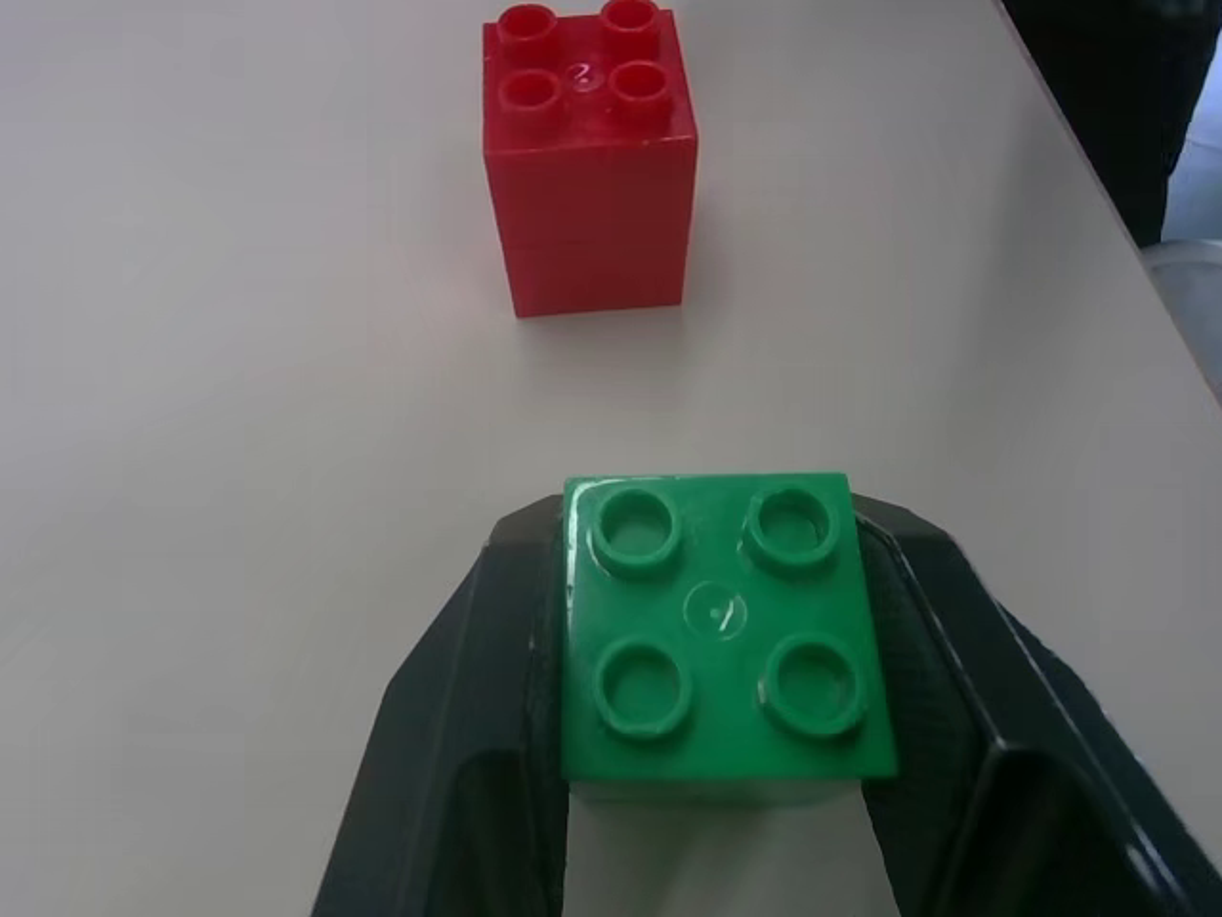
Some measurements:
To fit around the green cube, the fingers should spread three centimetres.
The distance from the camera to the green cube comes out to seven centimetres.
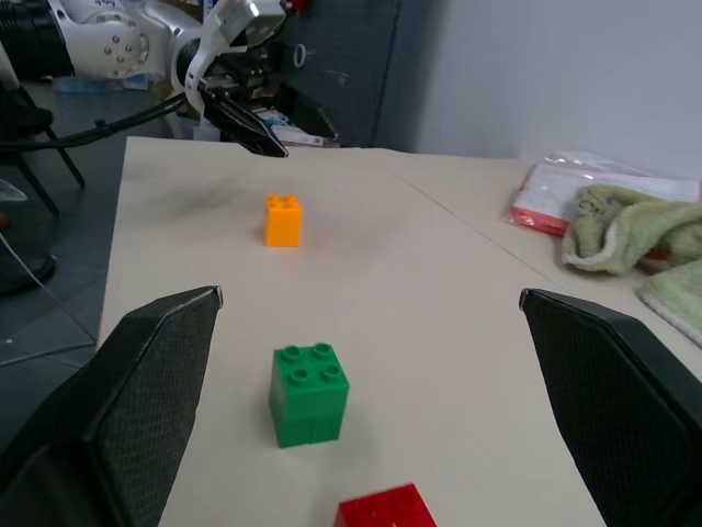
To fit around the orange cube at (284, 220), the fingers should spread three centimetres.
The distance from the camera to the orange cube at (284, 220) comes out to thirty-eight centimetres.
